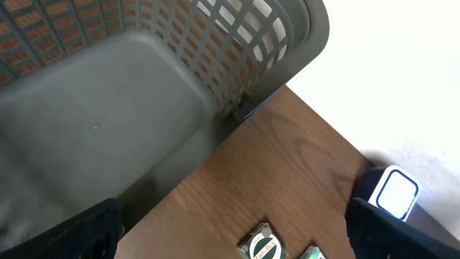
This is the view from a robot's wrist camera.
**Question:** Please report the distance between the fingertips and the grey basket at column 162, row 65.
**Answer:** It's 37.2 cm.

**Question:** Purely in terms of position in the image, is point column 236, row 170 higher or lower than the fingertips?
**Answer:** In the image, point column 236, row 170 appears higher than the fingertips.

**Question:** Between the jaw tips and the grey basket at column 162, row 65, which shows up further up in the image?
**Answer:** The grey basket at column 162, row 65 is further up in the image.

